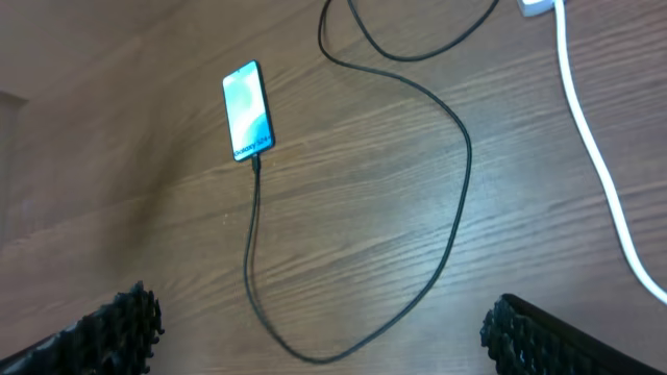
Operator: From the camera's point of view, is the surface at (334,308) more than 6.8 inches away?
a: No
b: Yes
Robot: b: Yes
Operator: Please determine whether the surface at (65,172) is closer to the camera than the surface at (632,320).
a: Yes
b: No
Robot: b: No
Operator: Please tell me the depth of the surface at (195,61) as seen from the camera.
a: 25 inches
b: 16 inches
Robot: a: 25 inches
Operator: Find the distance between the surface at (343,179) and the camera.
a: 38 inches
b: 18 inches
Robot: b: 18 inches
